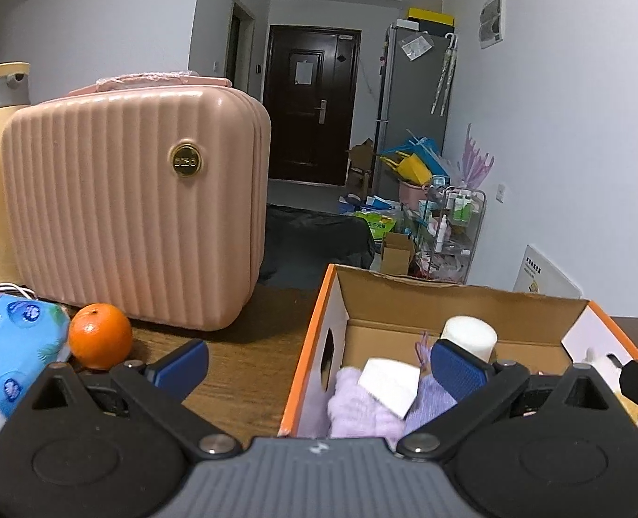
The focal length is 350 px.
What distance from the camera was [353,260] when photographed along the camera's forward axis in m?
1.104

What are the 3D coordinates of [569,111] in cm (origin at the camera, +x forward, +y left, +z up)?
(97.5, -93.9, 55.3)

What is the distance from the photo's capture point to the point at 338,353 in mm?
318

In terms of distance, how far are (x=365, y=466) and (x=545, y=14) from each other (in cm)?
177.0

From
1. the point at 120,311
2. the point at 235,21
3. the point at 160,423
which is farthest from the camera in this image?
the point at 235,21

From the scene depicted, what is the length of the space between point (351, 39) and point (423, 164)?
8.587 ft

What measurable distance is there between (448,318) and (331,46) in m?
4.495

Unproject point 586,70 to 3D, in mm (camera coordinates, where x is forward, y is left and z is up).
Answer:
(819, -944, 664)

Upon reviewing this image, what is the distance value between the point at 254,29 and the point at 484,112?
9.393 ft

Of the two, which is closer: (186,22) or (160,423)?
(160,423)

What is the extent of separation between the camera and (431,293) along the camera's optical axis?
361mm

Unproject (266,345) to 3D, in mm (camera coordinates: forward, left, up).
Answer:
(341, 53, -86)

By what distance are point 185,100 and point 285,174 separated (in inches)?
178.15

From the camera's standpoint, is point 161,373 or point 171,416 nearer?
point 171,416

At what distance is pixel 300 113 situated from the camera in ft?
14.034

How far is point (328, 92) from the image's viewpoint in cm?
415.1

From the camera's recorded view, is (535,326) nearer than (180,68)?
Yes

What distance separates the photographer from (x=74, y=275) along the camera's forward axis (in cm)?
30.7

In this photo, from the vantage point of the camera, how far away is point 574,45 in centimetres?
85.9

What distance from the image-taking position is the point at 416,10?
2361 millimetres

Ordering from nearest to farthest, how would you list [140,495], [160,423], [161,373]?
1. [140,495]
2. [160,423]
3. [161,373]

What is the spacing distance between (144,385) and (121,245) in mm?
256

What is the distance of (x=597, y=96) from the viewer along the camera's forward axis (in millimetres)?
792
